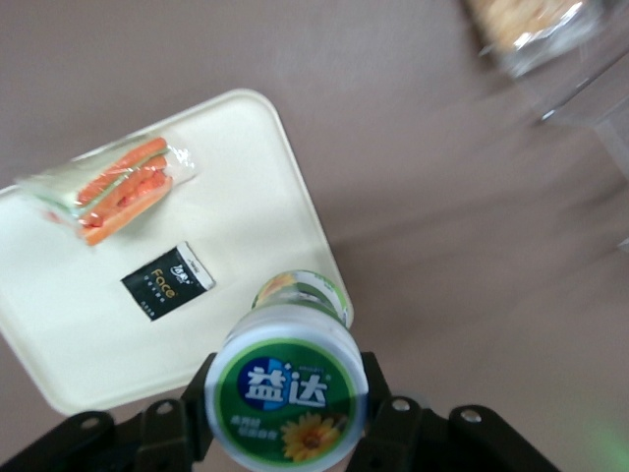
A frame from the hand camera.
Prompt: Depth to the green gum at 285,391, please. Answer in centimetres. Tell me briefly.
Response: From the lens, the green gum at 285,391 is about 12.1 centimetres away.

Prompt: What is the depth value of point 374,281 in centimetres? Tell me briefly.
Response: Point 374,281 has a depth from the camera of 39.3 centimetres.

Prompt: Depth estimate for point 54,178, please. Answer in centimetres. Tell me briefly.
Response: Along the camera's viewing axis, point 54,178 is 31.1 centimetres out.

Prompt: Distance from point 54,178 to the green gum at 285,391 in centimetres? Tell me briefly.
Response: As the crow flies, the green gum at 285,391 to point 54,178 is 29.8 centimetres.

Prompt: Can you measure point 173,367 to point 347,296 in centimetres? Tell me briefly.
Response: The vector from point 173,367 to point 347,296 has a length of 21.8 centimetres.

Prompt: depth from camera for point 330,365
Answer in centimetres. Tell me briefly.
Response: The camera is separated from point 330,365 by 12.0 centimetres.

